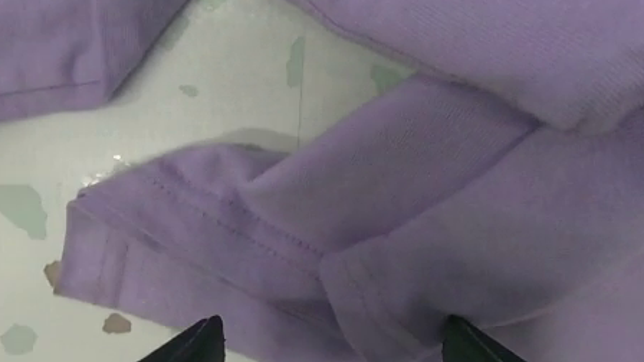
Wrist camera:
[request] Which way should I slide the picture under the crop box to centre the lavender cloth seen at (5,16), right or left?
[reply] right
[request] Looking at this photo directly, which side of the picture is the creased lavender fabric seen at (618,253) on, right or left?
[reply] right
